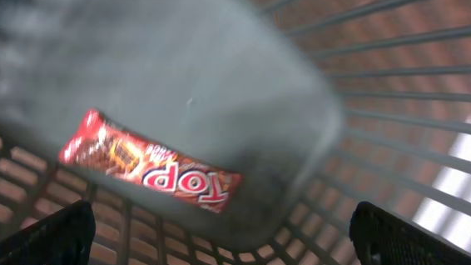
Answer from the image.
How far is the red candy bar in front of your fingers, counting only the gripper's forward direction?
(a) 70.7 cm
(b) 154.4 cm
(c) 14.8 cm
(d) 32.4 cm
c
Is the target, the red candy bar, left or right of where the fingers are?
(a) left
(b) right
a
